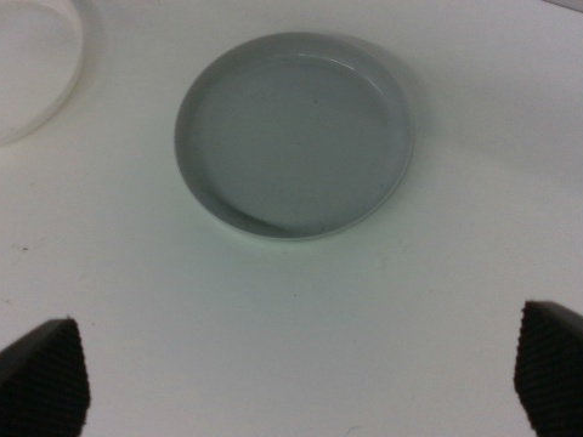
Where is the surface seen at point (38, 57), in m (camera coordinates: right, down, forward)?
(-0.231, -0.147, 0.496)

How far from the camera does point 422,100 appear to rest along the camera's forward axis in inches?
18.14

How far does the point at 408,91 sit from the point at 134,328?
0.29m

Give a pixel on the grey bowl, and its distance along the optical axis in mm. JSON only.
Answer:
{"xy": [293, 131], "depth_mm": 449}

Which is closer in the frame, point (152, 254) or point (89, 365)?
point (89, 365)

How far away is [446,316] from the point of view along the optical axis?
38.9 cm

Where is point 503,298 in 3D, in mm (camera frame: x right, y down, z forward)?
(149, 56, 392)

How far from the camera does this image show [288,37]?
474 mm

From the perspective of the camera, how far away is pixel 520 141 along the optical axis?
44.1 centimetres

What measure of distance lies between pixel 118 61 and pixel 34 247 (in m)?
0.18

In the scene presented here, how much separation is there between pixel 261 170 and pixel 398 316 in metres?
0.15

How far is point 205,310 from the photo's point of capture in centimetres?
39.9

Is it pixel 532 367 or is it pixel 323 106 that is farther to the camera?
pixel 323 106

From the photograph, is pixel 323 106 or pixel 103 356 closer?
pixel 103 356

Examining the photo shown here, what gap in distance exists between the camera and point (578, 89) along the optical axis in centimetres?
45.7

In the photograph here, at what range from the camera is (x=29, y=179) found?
0.45m

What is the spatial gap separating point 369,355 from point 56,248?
252mm

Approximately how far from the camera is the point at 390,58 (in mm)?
479
